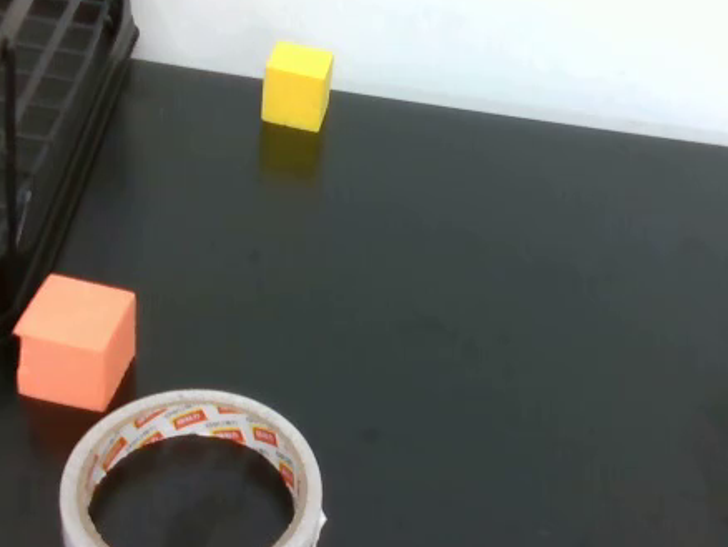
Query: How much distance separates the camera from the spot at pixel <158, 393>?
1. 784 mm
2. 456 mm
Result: 2
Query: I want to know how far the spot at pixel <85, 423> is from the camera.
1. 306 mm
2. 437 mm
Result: 2
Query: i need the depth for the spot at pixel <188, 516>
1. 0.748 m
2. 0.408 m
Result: 2
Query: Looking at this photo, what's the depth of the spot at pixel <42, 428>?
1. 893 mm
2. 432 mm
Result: 2
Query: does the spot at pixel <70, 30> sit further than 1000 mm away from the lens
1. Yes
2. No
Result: 2
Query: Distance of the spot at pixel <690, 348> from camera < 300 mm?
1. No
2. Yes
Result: 1
